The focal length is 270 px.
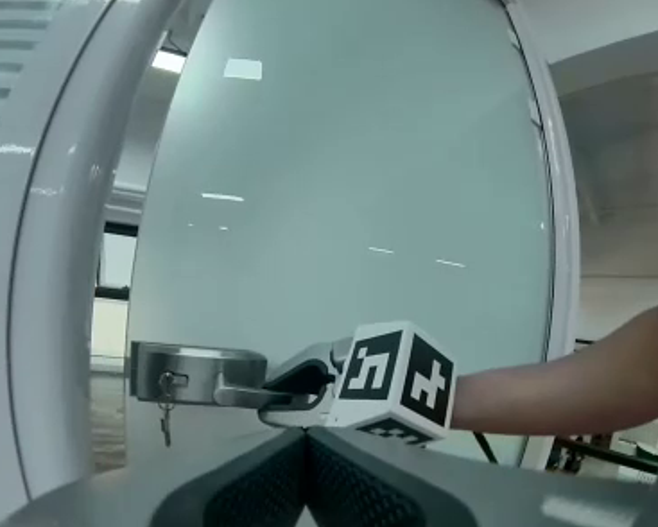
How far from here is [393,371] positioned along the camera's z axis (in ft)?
0.520

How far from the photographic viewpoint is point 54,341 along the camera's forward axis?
92 mm

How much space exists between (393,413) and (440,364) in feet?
0.223

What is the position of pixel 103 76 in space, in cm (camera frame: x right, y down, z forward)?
(-12.2, -11.0, 10.6)

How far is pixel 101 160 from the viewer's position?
0.116 meters

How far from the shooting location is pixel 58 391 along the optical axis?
90mm

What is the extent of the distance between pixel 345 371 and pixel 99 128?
22.8cm

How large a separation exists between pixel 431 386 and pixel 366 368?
4.7 cm

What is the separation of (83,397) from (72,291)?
65 millimetres

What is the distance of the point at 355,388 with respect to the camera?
0.577 feet

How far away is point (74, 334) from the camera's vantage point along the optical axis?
10.4 centimetres

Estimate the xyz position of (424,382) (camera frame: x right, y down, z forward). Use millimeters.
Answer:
(66, 79, 170)

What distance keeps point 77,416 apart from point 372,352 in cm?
19.5

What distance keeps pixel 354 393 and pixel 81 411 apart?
0.174 metres

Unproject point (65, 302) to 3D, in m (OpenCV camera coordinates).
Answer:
(-0.132, 0.017, 0.099)

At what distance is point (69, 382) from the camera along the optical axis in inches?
3.82

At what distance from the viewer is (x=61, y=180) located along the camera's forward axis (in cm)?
9.6

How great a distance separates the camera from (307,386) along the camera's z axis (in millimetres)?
275
